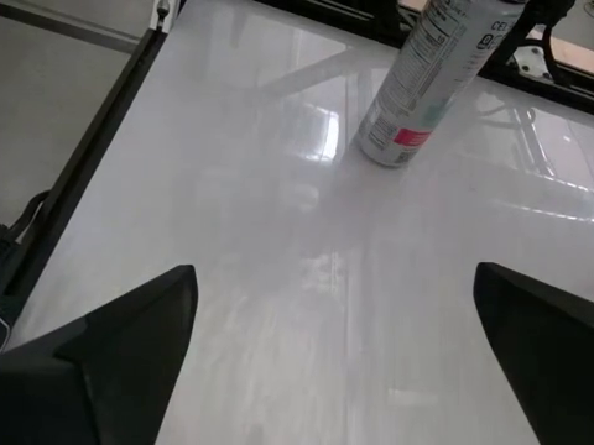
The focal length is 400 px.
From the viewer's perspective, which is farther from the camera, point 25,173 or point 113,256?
point 25,173

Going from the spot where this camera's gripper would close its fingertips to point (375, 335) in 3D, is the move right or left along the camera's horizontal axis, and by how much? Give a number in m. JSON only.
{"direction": "right", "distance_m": 0.042}

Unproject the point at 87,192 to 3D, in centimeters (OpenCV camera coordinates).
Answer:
(-14.3, -2.1, 27.4)

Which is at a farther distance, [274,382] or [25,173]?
[25,173]

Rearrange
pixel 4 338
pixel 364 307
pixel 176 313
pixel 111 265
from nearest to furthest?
pixel 176 313 < pixel 4 338 < pixel 111 265 < pixel 364 307

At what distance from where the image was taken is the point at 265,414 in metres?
0.23

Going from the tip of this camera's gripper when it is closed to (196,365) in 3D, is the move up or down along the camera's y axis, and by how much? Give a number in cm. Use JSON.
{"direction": "down", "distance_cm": 6.3}

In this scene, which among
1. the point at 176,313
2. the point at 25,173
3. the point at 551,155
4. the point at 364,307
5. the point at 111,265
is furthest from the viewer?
the point at 25,173

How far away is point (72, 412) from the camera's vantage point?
0.06 meters

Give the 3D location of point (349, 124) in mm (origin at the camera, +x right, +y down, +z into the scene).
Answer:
(50, -95, 388)

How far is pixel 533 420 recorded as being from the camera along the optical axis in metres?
0.08

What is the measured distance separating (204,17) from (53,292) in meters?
0.32

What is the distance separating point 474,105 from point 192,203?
353 mm

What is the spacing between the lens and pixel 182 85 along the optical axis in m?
0.36

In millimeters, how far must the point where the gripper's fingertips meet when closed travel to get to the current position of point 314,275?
177

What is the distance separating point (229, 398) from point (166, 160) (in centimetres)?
17.8

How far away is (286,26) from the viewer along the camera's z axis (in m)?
0.46

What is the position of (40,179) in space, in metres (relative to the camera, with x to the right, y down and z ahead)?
(-0.692, -0.115, 1.079)

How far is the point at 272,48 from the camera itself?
0.42 metres

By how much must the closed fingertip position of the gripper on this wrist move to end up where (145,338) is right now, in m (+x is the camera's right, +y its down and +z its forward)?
(-0.041, 0.004, -0.028)

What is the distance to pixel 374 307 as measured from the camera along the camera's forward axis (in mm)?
283

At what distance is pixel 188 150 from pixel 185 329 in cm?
24.1

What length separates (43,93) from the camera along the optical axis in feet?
4.08

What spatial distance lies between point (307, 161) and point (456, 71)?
132 millimetres

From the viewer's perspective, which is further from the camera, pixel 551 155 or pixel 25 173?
pixel 25 173

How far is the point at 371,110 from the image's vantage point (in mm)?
349

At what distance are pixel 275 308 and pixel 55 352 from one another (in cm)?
20.3
